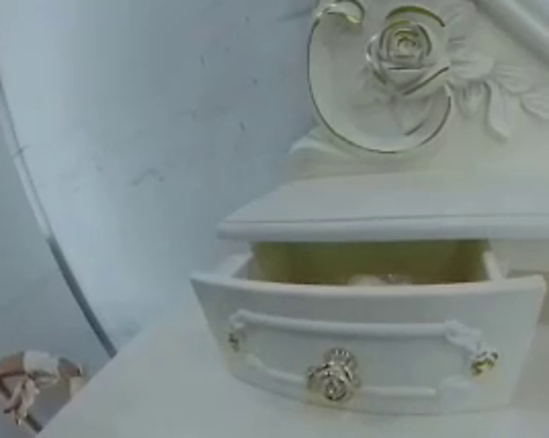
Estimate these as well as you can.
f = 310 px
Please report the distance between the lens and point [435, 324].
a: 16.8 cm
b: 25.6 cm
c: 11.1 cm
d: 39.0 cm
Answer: c
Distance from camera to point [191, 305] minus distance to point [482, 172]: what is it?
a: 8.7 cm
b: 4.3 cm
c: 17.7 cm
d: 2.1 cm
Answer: a
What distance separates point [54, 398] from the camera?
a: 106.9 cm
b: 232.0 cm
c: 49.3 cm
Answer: c
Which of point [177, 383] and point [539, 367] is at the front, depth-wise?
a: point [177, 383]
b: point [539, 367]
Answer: b
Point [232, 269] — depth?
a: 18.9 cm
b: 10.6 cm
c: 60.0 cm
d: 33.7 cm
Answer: a
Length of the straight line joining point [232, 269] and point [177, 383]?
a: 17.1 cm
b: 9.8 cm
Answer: b
